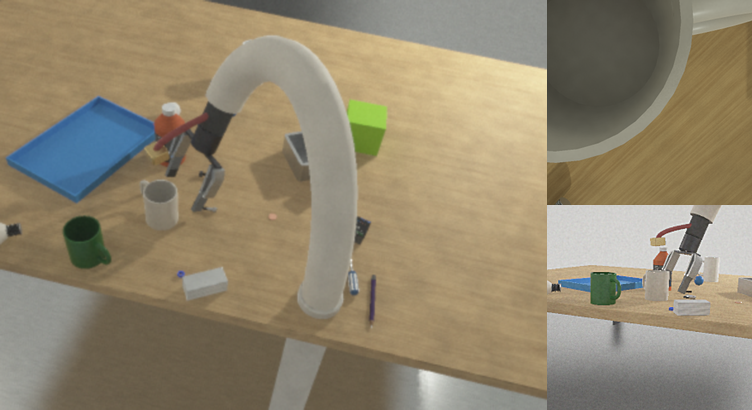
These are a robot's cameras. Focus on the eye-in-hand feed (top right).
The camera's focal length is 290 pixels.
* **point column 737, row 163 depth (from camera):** 16.3 cm.
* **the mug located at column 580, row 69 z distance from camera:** 14.9 cm.
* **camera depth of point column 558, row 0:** 14.4 cm.
